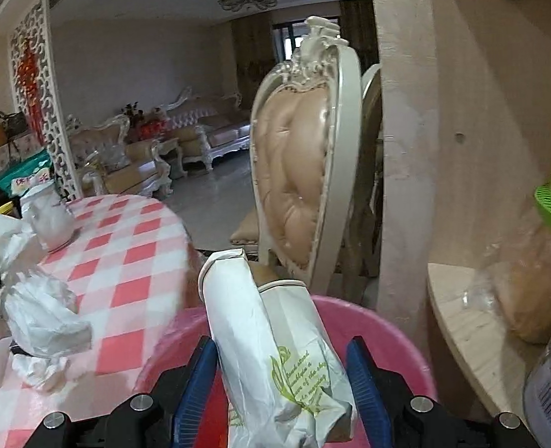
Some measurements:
Can you measure the spot at pixel (298, 187) to the paper bag at (278, 368)?
A. 0.248 meters
B. 0.072 meters
C. 0.133 meters
D. 0.462 meters
Answer: D
How far into the scene is the spot at pixel (98, 50), counting from the camera?
A. 3.014 meters
B. 1.997 meters
Answer: A
Depth to the paper bag at (278, 368), please.
A. 0.088 meters
B. 0.045 meters
Answer: A
Which is farther from the spot the photo was taken from, the spot at pixel (307, 343) or the spot at pixel (289, 98)?
A. the spot at pixel (289, 98)
B. the spot at pixel (307, 343)
Answer: A
Depth of the spot at pixel (348, 94) from the viewer?
A. 0.646 meters
B. 0.383 meters
Answer: B
the depth at the spot at pixel (203, 50)?
A. 8.946 meters
B. 4.821 meters
Answer: B
Between the spot at pixel (289, 98) and the spot at pixel (98, 50), how far is it?
A. 7.875 meters
B. 3.879 meters
C. 15.986 meters
D. 1.911 meters
Answer: B
